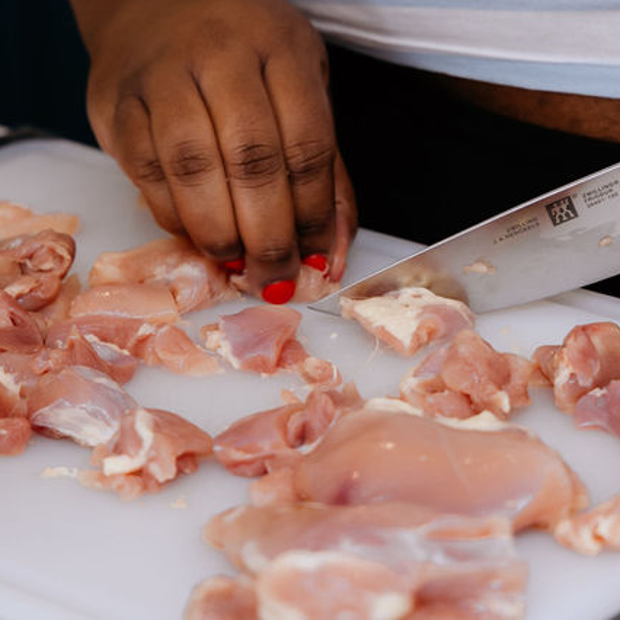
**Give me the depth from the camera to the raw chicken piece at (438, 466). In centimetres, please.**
84.7 centimetres

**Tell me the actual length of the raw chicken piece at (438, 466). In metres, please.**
0.094 metres

